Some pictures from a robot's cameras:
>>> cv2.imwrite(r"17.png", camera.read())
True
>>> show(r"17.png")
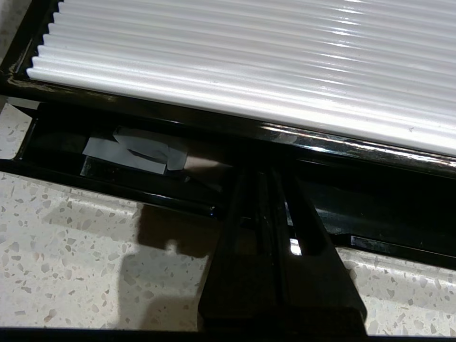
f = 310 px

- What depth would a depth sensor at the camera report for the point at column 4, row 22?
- 15.5 cm
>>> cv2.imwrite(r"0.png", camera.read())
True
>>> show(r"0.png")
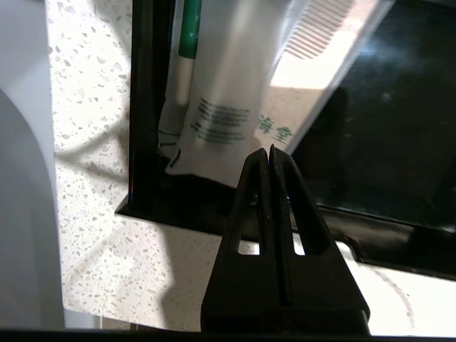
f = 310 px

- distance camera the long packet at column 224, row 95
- 14.8 cm
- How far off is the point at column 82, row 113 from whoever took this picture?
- 19.5 cm
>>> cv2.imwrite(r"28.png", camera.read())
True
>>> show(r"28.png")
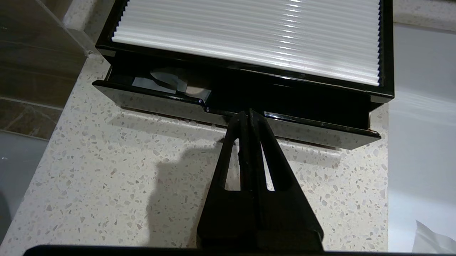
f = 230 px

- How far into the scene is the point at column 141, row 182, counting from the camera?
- 20.4 cm
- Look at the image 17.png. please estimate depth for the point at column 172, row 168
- 14.0 cm
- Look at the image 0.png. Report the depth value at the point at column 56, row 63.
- 18.3 cm
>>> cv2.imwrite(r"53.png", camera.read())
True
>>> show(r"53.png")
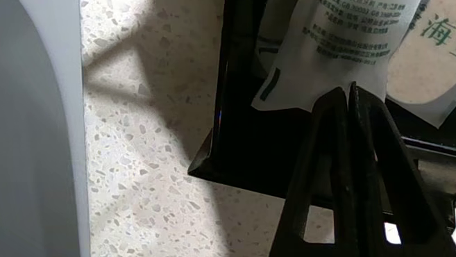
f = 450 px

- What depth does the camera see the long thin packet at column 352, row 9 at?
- 12.3 cm
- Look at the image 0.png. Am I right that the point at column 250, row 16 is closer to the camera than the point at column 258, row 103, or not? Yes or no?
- yes
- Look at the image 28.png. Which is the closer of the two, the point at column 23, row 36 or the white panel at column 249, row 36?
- the white panel at column 249, row 36
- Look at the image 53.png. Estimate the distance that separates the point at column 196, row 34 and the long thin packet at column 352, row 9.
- 7.2 cm
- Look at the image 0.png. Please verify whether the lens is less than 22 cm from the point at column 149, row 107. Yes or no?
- yes
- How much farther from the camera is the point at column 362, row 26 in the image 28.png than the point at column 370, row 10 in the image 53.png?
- 5.2 cm
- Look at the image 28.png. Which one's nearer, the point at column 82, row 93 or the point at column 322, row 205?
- the point at column 322, row 205
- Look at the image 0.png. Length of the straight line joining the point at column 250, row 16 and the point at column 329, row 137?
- 7.9 cm
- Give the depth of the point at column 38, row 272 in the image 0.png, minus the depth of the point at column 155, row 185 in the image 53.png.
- 85.1 cm
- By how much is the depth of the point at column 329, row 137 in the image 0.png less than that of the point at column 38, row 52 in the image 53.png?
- 75.8 cm
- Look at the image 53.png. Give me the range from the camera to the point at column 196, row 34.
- 17.8 cm
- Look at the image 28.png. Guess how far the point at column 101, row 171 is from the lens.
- 20.7 cm
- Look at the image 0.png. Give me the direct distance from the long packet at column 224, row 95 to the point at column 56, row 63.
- 10.6 cm
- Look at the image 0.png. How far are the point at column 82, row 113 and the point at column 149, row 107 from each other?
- 6.4 cm
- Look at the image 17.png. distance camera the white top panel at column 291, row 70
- 10.4 cm
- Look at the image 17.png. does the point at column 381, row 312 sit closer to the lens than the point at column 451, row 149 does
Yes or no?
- no
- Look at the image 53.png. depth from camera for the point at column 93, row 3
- 18.3 cm
